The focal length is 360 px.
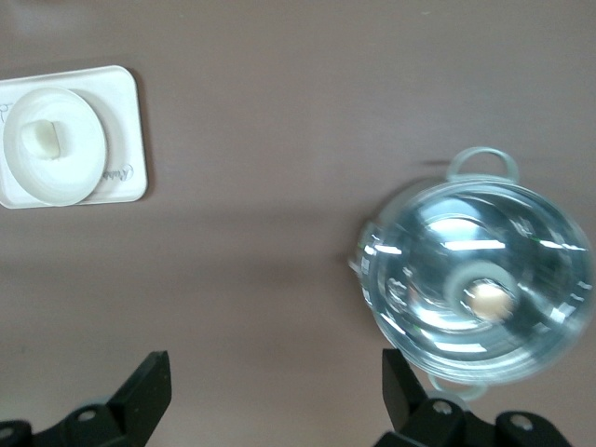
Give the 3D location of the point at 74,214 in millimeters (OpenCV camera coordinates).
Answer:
(-406, -19, 641)

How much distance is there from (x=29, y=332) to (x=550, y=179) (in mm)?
943

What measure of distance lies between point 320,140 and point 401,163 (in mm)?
126

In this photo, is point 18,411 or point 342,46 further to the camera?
point 18,411

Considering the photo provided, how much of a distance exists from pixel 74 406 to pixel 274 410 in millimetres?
408

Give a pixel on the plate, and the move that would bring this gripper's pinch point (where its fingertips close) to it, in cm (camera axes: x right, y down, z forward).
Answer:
[80, 168], offset (-36.8, -15.8, 45.2)

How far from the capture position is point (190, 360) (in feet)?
2.114

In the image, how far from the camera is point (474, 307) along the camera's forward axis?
0.366 m

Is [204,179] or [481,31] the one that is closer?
[481,31]

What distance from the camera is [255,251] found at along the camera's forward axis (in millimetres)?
594

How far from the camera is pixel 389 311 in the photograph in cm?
43.6

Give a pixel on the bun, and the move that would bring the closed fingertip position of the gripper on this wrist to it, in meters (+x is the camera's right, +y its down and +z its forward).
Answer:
(45, 137), offset (-0.410, -0.204, 0.425)

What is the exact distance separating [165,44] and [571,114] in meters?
0.604

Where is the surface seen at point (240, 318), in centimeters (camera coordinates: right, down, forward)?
(-10.2, 16.1, 61.6)

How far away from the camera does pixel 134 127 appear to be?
588 mm

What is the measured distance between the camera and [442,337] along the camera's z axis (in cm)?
47.1

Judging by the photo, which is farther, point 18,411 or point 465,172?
point 18,411

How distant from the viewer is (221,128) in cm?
57.3

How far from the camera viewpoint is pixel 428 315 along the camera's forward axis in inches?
19.34
